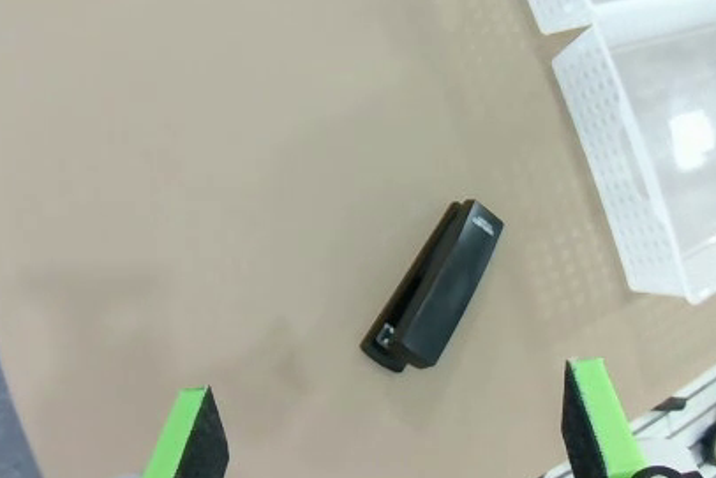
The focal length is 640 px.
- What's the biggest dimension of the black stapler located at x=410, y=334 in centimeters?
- I make the black stapler located at x=410, y=334 about 11.9 cm.
